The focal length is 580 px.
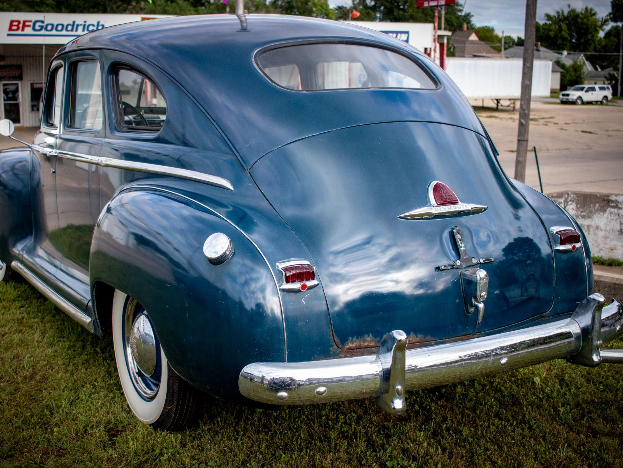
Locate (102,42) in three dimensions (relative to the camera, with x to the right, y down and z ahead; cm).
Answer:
(-116, -106, 321)

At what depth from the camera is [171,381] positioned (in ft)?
8.14

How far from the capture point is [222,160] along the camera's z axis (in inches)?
97.0

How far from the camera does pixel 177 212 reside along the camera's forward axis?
7.51 ft

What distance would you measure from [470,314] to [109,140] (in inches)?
81.9

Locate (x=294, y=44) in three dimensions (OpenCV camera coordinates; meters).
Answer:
(-0.08, -0.92, 2.84)

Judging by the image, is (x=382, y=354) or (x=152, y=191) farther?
(x=152, y=191)

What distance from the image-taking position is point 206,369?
6.94 feet

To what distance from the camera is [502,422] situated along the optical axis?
280 cm

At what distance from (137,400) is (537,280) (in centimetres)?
191

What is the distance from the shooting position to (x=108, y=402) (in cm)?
294

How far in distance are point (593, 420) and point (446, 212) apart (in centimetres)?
135

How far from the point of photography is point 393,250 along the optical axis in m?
2.24

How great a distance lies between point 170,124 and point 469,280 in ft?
5.00

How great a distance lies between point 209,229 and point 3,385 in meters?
1.75

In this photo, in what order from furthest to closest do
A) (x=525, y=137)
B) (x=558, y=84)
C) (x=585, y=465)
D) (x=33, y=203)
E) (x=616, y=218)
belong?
(x=558, y=84) → (x=525, y=137) → (x=616, y=218) → (x=33, y=203) → (x=585, y=465)

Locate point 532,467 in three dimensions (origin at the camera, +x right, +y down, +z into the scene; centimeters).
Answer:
(92, 97, 244)

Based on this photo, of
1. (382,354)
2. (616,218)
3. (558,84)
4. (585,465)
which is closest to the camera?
(382,354)

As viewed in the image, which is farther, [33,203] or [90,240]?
[33,203]

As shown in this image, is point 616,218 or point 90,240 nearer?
point 90,240

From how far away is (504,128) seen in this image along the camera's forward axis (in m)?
23.0

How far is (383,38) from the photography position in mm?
3168

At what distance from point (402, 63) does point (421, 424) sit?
1822mm
